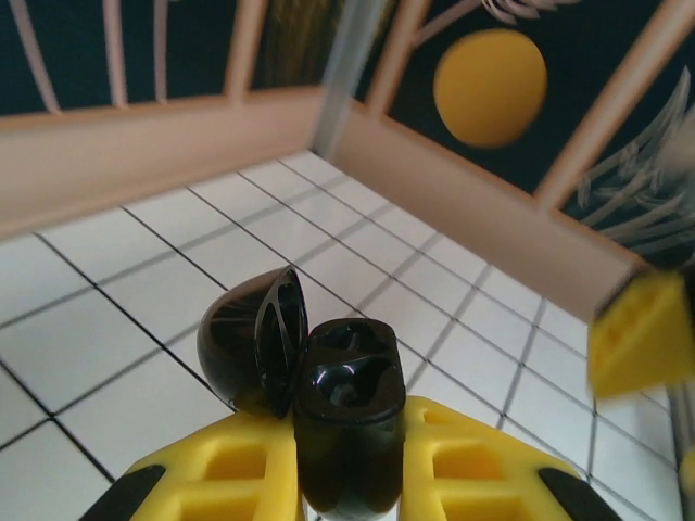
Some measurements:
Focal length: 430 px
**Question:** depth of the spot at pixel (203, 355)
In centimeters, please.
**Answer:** 7.7 centimeters.

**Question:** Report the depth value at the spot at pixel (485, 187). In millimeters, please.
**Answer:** 756 millimeters.

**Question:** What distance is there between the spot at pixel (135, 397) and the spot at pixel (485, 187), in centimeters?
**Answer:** 63.3 centimeters.

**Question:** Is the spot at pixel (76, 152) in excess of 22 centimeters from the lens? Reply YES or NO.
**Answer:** YES.

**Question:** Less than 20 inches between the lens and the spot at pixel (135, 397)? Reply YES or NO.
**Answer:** YES.

